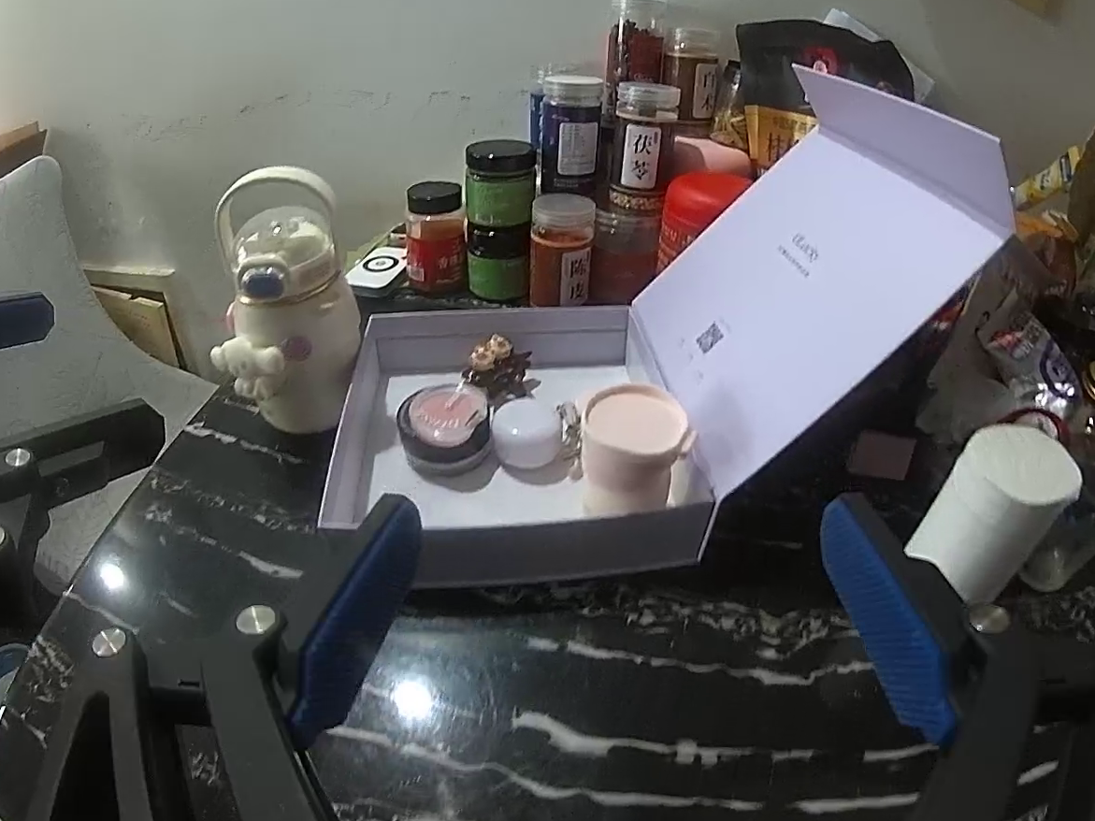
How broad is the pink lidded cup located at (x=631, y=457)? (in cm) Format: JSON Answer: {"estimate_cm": 5.6}
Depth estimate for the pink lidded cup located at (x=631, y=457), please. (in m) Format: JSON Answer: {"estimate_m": 0.294}
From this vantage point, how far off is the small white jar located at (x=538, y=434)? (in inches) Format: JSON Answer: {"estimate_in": 15.0}
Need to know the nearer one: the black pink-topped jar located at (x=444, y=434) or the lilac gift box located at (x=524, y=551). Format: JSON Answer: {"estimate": "lilac gift box"}
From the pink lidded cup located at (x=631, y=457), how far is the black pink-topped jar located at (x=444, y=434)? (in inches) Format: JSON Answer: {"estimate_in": 5.5}
